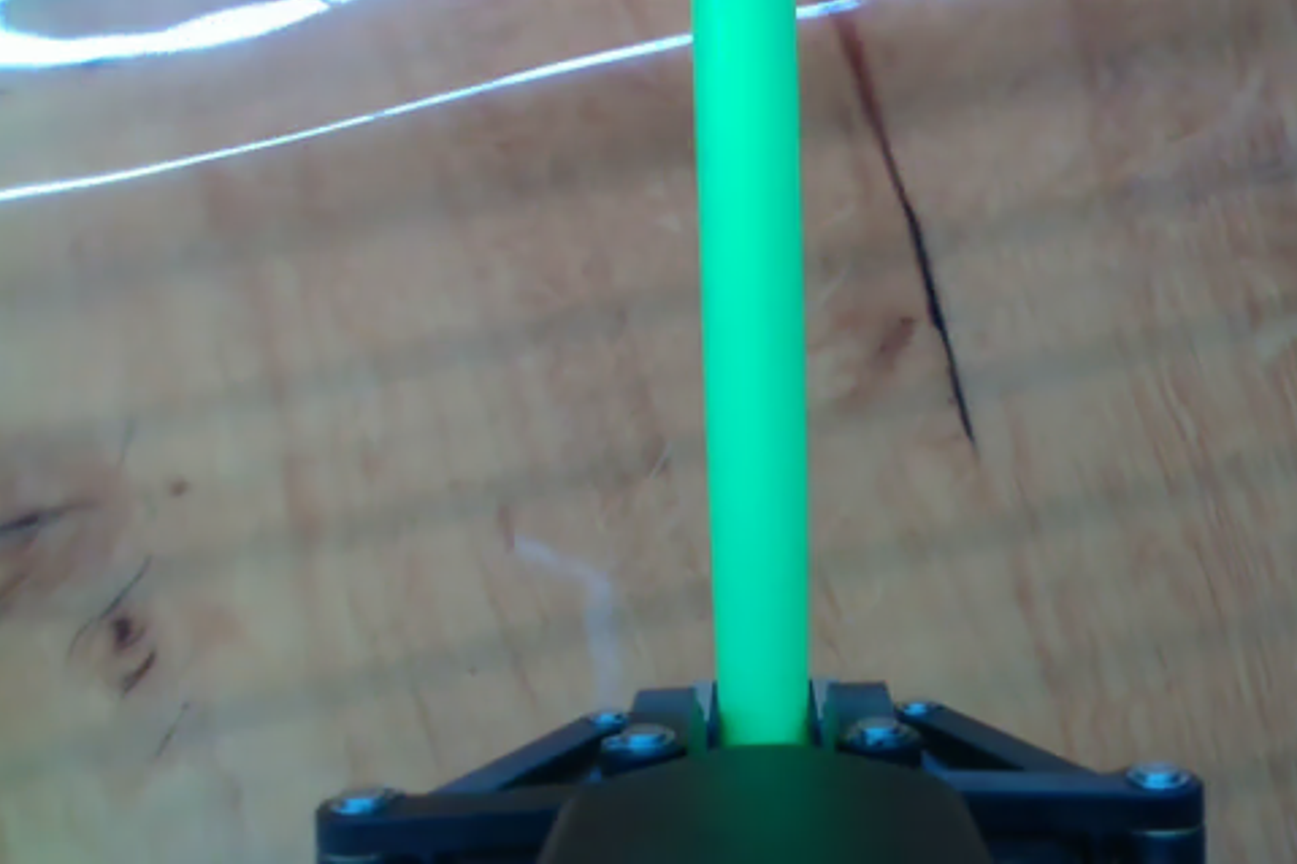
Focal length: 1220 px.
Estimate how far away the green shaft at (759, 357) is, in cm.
14.6
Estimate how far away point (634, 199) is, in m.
0.33
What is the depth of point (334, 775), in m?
0.32
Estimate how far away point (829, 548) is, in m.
0.33
